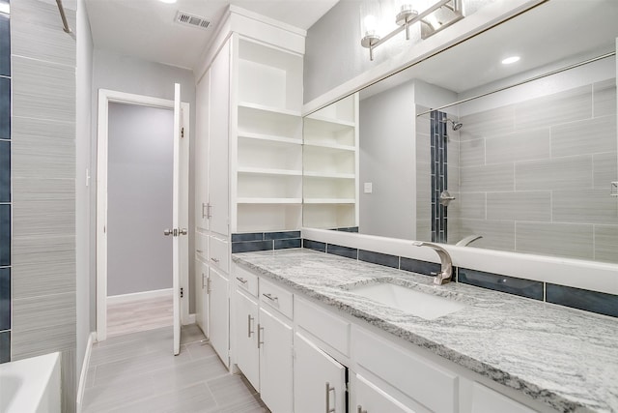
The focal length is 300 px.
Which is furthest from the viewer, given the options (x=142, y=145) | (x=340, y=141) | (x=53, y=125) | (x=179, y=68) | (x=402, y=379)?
(x=142, y=145)

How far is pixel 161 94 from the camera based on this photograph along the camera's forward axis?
2.96 metres

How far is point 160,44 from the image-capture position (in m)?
2.59

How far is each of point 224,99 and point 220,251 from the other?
1148mm

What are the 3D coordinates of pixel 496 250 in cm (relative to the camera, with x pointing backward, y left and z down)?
(-120, -74, 18)

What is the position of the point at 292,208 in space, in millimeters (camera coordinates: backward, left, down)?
(-2516, 141, 16)

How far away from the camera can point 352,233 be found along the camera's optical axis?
1.92m

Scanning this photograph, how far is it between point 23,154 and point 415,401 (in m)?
1.93

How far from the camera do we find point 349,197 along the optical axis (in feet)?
6.60

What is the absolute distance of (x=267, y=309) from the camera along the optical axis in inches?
64.3

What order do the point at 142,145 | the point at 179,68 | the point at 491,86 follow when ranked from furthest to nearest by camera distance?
1. the point at 142,145
2. the point at 179,68
3. the point at 491,86

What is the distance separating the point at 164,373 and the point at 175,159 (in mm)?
1578

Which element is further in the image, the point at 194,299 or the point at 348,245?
the point at 194,299

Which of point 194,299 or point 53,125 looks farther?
point 194,299

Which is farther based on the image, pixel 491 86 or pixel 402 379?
pixel 491 86

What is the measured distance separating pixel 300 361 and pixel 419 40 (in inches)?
62.9

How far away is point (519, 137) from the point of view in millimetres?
1146

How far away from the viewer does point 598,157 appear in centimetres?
95

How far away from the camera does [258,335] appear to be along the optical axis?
172cm

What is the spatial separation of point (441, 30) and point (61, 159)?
1.92 m

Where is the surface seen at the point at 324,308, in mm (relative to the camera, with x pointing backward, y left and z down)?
(-1197, -63, 402)

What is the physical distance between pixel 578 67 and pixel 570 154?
0.93ft

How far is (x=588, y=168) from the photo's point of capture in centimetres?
98
